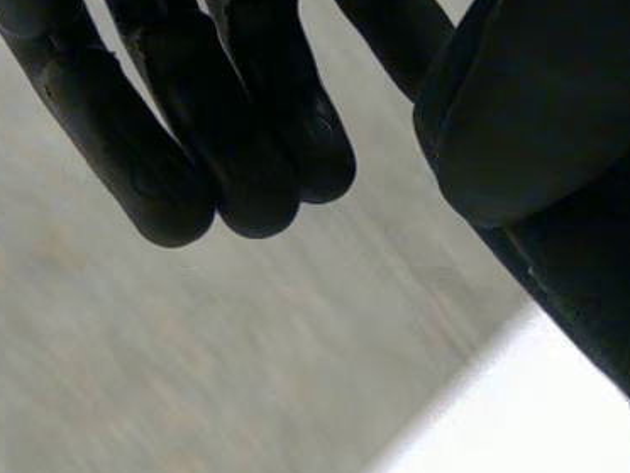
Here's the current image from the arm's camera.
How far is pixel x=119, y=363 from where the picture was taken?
Roughly 659 mm.
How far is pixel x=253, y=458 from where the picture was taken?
Roughly 695 mm.
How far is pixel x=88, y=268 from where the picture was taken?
Roughly 651 mm.
